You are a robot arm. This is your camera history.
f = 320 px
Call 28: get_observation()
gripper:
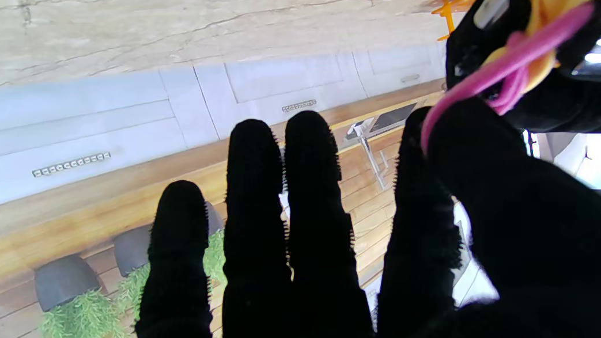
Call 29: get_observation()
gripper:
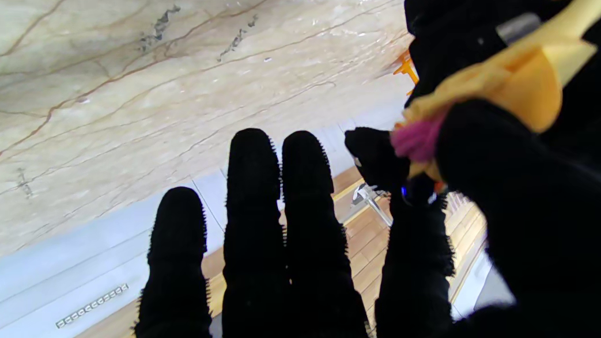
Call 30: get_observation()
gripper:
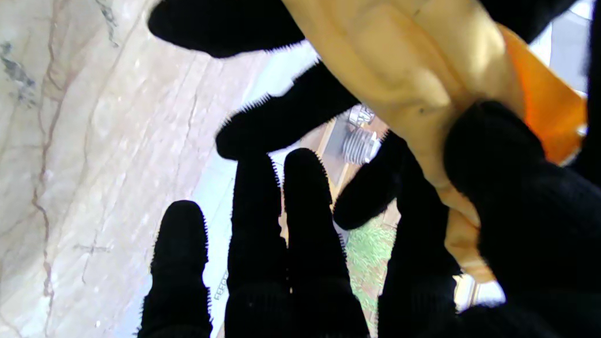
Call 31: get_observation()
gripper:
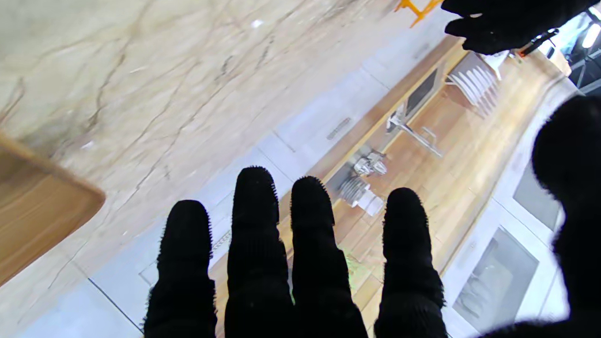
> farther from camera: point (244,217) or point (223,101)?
Point (223,101)
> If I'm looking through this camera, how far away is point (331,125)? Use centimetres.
Approximately 70.1 cm
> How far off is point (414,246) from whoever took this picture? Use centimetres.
Approximately 11.0 cm
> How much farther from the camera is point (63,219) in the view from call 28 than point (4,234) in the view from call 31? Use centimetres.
17.4 cm
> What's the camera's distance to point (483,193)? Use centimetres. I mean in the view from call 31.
Approximately 70.1 cm
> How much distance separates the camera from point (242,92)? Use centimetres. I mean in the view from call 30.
Approximately 49.2 cm
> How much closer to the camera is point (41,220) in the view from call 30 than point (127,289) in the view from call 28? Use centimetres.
22.1 cm
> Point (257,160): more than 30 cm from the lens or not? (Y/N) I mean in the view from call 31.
Y
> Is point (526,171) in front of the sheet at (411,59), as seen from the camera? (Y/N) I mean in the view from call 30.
Y
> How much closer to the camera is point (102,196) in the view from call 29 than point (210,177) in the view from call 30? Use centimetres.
14.3 cm
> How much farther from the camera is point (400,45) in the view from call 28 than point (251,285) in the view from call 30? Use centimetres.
61.6 cm
